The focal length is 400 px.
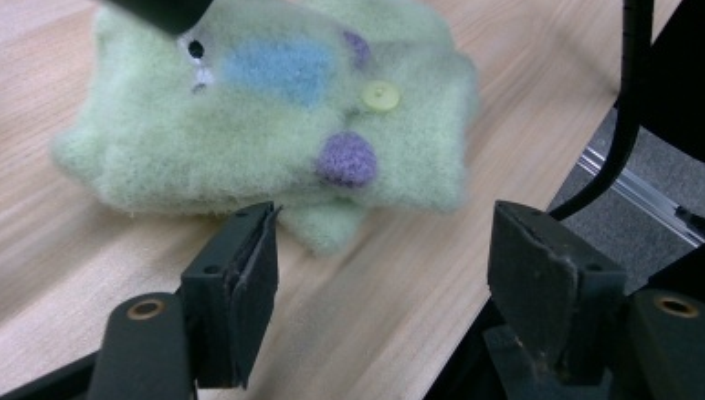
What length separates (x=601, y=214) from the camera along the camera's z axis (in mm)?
863

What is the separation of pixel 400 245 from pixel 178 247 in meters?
0.072

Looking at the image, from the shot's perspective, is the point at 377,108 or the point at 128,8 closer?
the point at 128,8

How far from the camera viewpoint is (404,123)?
12.7cm

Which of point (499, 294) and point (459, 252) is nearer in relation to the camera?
point (499, 294)

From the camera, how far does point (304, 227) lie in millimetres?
126

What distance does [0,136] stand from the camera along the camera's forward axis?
12.7cm

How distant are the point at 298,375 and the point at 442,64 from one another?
11.3cm

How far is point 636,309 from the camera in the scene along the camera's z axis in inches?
2.49

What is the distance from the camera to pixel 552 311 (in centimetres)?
7.4

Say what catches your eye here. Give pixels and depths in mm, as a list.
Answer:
- cloth (242,154): 112 mm
- yellow button (380,95): 129 mm

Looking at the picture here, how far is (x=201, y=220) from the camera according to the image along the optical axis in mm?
127

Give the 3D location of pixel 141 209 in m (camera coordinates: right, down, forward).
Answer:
(-0.060, 0.003, 0.113)

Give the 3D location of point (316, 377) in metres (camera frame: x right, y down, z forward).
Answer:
(-0.010, 0.050, 0.112)

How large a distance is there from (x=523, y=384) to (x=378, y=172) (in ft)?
0.510

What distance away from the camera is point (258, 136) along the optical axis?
4.48 inches

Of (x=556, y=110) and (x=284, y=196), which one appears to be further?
(x=556, y=110)

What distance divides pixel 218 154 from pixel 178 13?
3.8 cm
